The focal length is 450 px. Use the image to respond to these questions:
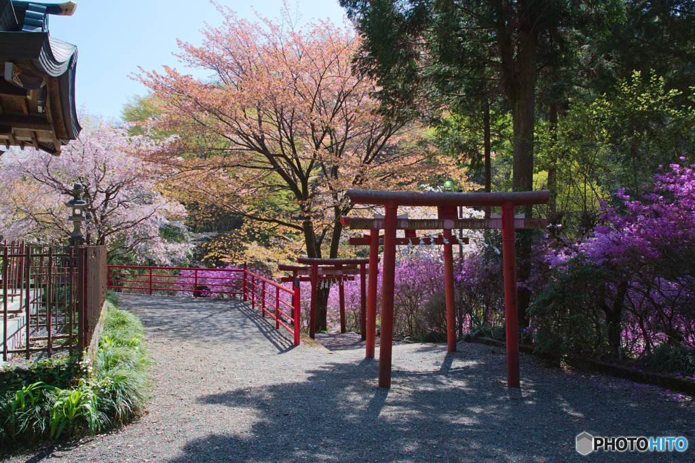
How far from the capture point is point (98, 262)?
6.65 meters

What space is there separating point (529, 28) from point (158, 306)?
438 inches

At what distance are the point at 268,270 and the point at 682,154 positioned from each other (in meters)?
16.1

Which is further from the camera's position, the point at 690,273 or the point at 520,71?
the point at 520,71

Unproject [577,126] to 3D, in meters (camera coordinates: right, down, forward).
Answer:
(4.12, -1.88, 8.10)

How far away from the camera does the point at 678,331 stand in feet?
19.9

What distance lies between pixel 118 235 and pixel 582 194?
15.1 metres

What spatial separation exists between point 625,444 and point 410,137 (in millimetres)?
11524

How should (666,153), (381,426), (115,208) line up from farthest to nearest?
1. (115,208)
2. (666,153)
3. (381,426)

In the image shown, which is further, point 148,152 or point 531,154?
point 148,152

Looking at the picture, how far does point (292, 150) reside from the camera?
12.4m

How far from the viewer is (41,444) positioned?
3.90m

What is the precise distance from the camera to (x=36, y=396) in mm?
4094

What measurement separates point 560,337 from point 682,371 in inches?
56.6

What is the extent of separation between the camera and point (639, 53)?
38.3ft

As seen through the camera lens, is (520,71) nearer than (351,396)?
No

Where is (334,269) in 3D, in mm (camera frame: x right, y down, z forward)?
(-319, 917, 10922)

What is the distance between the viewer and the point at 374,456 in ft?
12.1

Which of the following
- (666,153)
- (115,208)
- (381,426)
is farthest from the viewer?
(115,208)

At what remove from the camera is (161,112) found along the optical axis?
91.8 feet

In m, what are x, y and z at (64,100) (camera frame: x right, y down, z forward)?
(-2.46, -1.14, 3.94)

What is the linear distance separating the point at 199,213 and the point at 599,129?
12.1 metres

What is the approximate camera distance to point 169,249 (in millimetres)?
18281
